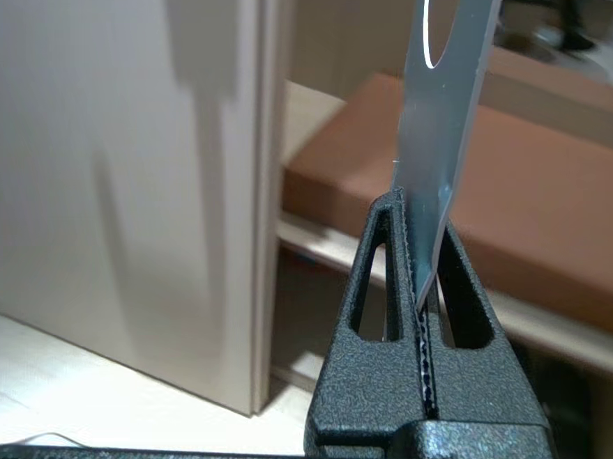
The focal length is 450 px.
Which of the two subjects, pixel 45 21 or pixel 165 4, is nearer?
pixel 165 4

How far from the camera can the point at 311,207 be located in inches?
28.63

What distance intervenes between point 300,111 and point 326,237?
41.0 cm

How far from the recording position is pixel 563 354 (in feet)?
2.008

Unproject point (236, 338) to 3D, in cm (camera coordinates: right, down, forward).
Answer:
(-11.4, 18.2, 76.9)

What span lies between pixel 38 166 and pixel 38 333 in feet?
1.700

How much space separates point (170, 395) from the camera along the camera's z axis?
0.962 meters

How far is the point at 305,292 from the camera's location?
3.582ft

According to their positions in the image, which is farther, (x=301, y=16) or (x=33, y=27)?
(x=301, y=16)

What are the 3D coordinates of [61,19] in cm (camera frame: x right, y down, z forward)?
(-25.5, -22.1, 50.8)

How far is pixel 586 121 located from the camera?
2.868 ft

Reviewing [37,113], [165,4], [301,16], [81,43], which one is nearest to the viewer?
[165,4]

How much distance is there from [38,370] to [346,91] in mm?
892

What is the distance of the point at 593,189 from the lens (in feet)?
2.447

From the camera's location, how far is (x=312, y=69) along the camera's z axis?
42.60 inches

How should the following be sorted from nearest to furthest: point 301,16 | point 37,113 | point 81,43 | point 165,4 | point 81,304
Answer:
point 165,4 < point 81,43 < point 37,113 < point 81,304 < point 301,16

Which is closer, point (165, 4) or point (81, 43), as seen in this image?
point (165, 4)

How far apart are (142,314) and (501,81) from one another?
2.745 ft

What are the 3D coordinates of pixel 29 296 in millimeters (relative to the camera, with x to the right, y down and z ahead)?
(-543, 133, 962)

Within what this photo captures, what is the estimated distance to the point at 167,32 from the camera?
464 millimetres

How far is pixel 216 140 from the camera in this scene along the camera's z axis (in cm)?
52.3

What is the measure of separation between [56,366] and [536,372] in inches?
40.42

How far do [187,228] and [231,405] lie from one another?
1.509ft
